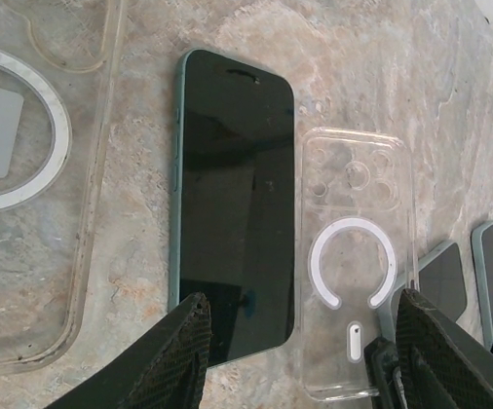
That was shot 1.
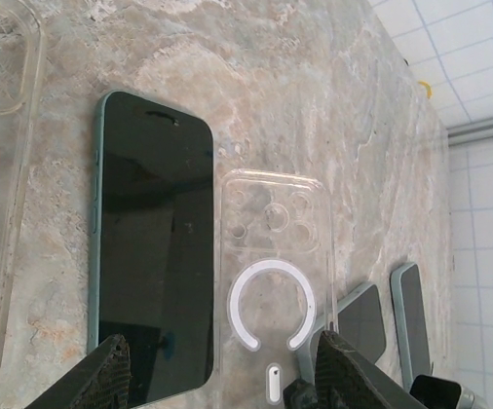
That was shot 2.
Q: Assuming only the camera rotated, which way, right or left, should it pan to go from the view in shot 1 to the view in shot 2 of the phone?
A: right
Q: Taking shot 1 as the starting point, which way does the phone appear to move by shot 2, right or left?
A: left
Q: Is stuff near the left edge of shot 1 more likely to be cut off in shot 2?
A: yes
